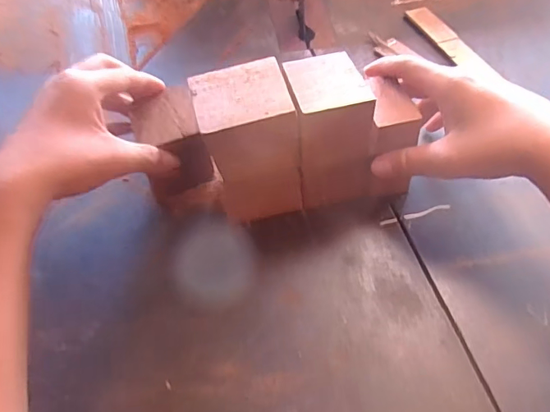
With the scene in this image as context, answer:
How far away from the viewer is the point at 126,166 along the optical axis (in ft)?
1.090

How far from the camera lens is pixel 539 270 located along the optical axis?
0.343 meters

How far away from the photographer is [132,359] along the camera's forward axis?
12.93 inches

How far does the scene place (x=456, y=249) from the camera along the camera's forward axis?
14.16 inches

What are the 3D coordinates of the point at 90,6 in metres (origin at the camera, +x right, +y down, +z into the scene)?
(-0.220, -0.238, 0.576)

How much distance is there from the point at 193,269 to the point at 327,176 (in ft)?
0.401

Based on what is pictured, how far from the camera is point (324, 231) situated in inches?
14.70

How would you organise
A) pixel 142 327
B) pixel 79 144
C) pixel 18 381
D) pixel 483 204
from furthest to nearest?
pixel 483 204 → pixel 142 327 → pixel 79 144 → pixel 18 381

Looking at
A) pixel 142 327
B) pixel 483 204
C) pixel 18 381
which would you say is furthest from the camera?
pixel 483 204

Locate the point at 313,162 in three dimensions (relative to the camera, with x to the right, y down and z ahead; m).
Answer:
(0.028, -0.031, 0.341)

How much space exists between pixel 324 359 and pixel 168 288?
12.5cm

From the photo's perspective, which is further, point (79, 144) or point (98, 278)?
point (98, 278)

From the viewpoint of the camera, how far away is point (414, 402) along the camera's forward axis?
0.301 metres

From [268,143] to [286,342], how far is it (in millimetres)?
135

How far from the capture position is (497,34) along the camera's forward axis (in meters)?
0.496

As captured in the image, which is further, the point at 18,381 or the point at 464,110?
the point at 464,110

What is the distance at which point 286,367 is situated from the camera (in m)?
0.318

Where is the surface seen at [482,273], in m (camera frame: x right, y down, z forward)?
(0.149, 0.049, 0.347)

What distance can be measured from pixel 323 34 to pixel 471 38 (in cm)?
15.2

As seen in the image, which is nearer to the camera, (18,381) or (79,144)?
(18,381)

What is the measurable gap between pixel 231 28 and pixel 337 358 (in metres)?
0.367

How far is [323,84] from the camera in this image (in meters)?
0.320

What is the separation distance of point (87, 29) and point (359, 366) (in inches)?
18.56
